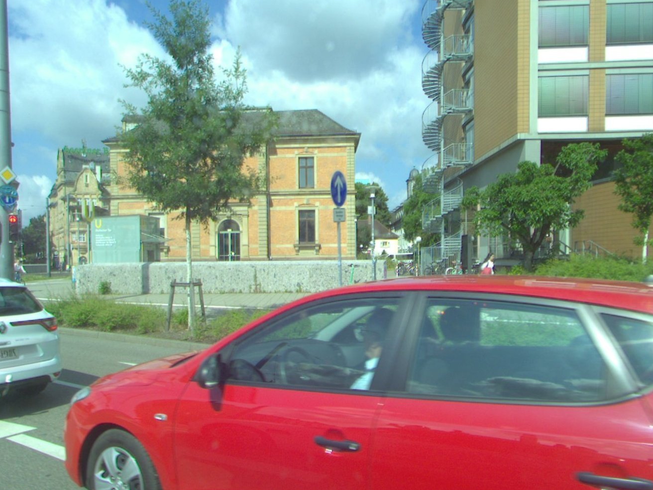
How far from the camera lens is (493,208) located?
26463 mm

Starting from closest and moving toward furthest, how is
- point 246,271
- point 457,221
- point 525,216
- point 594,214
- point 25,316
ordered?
1. point 25,316
2. point 246,271
3. point 525,216
4. point 594,214
5. point 457,221

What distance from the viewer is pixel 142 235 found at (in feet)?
99.1

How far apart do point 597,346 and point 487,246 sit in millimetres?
31769

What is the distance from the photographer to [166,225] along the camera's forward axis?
3917 centimetres

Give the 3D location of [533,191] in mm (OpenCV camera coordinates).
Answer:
(9381, -2308, 23351)

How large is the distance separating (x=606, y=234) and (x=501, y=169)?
707 cm

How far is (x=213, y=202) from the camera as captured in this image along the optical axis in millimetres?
10412

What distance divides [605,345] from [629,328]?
1.15m

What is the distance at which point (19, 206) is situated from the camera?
14.8 m

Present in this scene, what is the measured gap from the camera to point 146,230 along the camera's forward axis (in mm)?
30649

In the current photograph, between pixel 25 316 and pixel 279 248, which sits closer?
pixel 25 316

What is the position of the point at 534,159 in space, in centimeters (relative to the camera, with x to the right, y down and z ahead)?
(1104, -438, 2742)

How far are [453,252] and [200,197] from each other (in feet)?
90.4

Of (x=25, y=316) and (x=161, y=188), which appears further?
(x=161, y=188)

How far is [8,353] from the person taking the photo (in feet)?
15.6

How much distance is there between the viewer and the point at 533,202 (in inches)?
922

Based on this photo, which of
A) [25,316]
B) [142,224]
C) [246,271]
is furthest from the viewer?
[142,224]

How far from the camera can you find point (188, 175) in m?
10.5

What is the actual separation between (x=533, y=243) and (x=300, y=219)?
18647 millimetres

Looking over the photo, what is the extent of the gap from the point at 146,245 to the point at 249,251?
9.51 meters

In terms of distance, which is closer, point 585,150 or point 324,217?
point 585,150

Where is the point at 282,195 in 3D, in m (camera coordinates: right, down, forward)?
(-3.61, -3.78, 39.27)
